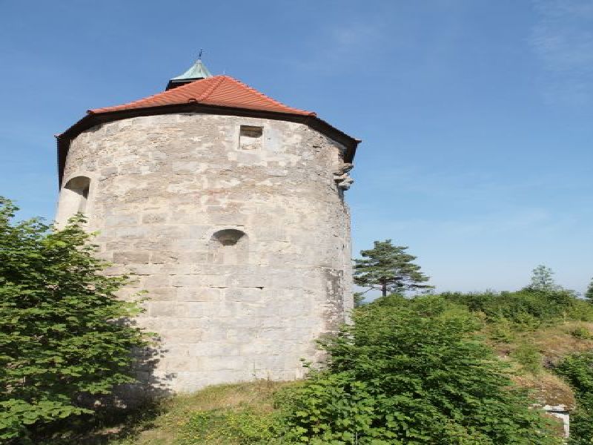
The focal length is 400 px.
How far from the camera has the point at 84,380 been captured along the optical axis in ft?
20.6

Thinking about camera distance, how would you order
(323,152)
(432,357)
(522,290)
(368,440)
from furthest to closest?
(522,290), (323,152), (432,357), (368,440)

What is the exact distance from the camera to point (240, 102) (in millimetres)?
9320

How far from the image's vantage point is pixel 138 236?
8461mm

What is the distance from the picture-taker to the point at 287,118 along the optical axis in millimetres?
9273

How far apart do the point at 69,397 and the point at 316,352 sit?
462 cm

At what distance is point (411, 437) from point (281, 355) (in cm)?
313

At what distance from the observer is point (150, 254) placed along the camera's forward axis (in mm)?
8320

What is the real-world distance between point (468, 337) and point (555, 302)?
13.9 meters

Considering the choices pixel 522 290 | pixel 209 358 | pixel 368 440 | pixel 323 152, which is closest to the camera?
pixel 368 440

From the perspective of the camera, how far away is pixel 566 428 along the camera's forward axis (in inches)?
363

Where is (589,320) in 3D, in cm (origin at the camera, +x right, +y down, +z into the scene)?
(1264, 420, 1727)

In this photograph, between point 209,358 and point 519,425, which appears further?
point 209,358

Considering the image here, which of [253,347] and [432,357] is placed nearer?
[432,357]

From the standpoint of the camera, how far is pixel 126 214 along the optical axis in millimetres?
8648

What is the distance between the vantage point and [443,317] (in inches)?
428

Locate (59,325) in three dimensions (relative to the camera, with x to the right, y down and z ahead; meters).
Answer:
(-3.44, 1.49, 5.82)

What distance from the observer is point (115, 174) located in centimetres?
897

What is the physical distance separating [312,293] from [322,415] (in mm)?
3071

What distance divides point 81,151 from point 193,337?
17.8 ft

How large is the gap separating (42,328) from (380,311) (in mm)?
6709

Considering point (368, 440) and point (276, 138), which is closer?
point (368, 440)

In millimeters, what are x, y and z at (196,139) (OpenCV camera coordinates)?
(-2213, -1821, 8820)
